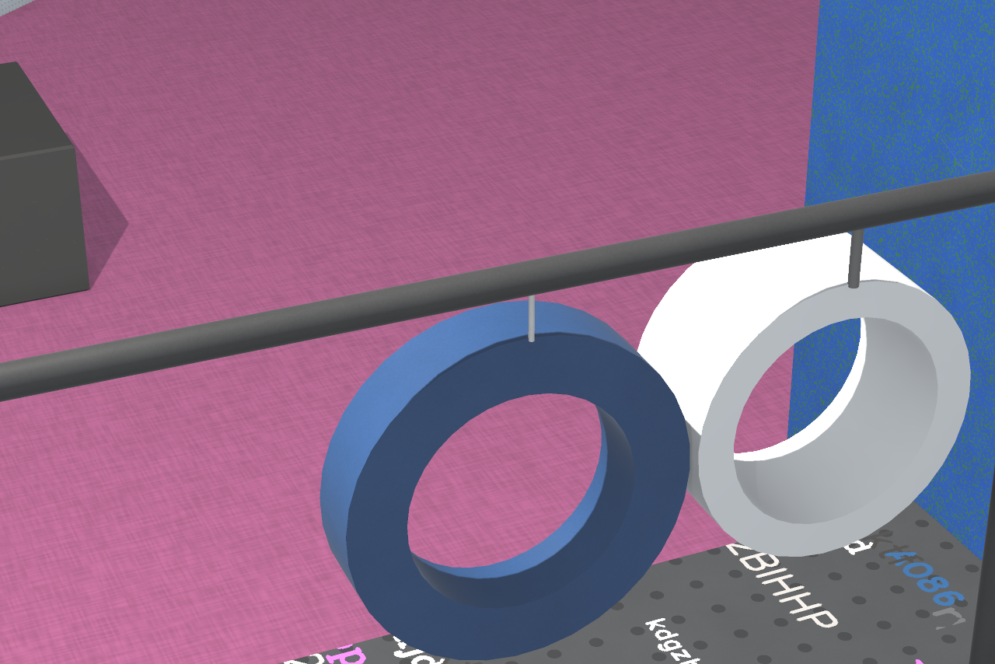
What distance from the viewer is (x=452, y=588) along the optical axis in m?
0.669

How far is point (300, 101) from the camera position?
4009mm

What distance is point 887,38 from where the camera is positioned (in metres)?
2.437

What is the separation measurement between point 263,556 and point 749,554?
1719 millimetres

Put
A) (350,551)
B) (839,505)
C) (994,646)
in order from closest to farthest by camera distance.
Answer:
(350,551), (839,505), (994,646)

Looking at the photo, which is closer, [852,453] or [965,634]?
[852,453]

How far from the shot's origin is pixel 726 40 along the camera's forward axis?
4.283m

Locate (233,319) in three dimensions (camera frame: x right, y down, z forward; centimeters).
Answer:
(-7.2, -0.4, 58.4)

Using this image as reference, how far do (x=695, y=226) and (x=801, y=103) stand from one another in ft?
1.901

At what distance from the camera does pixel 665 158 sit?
3777 mm

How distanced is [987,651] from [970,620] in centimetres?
23.3

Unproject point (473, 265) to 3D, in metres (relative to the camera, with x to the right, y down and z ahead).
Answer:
(-0.039, -0.106, 3.409)

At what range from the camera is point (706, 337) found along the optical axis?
26.63 inches

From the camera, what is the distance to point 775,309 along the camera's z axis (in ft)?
2.178

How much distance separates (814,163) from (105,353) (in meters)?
2.143

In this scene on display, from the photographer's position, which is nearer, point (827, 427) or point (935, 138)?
point (827, 427)

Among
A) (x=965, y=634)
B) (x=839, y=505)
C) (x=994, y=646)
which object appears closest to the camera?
(x=839, y=505)

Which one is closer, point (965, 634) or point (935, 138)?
point (965, 634)

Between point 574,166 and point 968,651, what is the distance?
2.810 metres

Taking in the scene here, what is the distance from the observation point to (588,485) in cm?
284.0

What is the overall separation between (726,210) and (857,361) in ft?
9.393

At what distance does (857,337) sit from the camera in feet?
8.626

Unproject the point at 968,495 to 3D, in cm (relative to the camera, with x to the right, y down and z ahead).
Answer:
(54.5, 19.0, 247.0)
